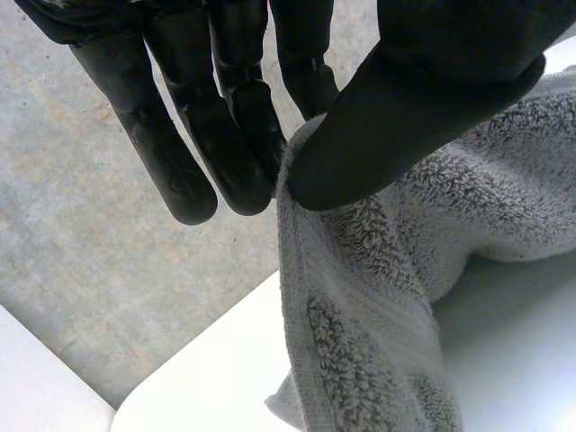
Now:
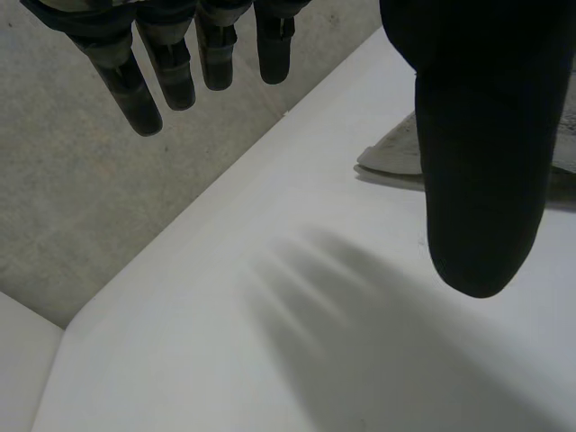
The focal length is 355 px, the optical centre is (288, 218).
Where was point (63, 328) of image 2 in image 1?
[115, 409]
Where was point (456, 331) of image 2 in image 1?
out of view
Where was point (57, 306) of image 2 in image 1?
[112, 384]
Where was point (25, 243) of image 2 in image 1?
[96, 319]
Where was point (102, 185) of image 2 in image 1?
[172, 269]
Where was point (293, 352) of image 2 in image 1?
out of view
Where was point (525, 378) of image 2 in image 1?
out of view
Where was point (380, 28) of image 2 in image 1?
hidden
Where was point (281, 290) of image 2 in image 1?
out of view
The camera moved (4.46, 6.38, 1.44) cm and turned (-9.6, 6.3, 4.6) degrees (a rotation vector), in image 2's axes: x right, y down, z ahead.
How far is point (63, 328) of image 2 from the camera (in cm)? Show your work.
Same point in image 1: (115, 409)
Lens distortion: small
Without the rotation = (115, 409) rotated by (9.6, -6.3, -4.6) degrees = (93, 361)
Disparity in y = 361 - 328 = 33 px
Pixels from centre = 361 - 218 = 143 px
Depth = (focal length × move down - pixels from centre × move ahead) / disparity = (355 × 6.38 - 143 × 1.44) / 33 = (2264.9 - 205.92) / 33 = 2058.98 / 33 = 62.4 cm
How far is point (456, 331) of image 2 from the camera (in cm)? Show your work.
Same point in image 1: out of view, so can't triangulate
Estimated depth ≈ 16.3 cm
